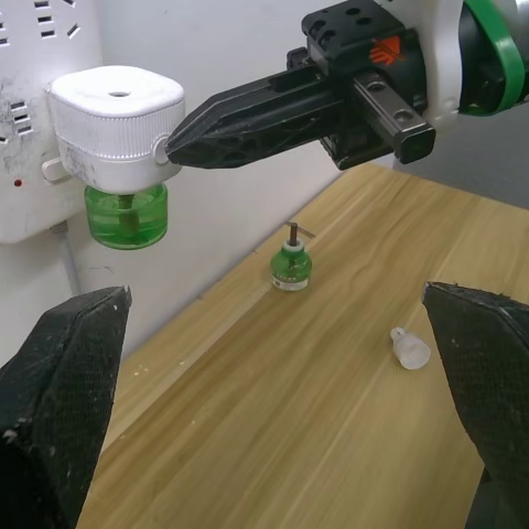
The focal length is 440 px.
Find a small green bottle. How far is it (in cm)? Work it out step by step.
Location: (289, 265)
Edge pixels: (290, 290), (292, 223)
Apparent size = √((292 − 290)² + (290 − 223)²) = 67 px
Actual size ≈ 7.2 cm
Depth = focal length × actual size / apparent size = 440 × 7.2 / 67 = 47.3 cm
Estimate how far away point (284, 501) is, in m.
0.30
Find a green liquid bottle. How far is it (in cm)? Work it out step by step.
Location: (125, 215)
Edge pixels: (87, 219), (167, 215)
Apparent size = √((167 − 87)² + (219 − 215)²) = 80 px
Actual size ≈ 4.0 cm
Depth = focal length × actual size / apparent size = 440 × 4.0 / 80 = 22.0 cm
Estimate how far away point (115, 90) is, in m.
0.19
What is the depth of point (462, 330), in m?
0.09
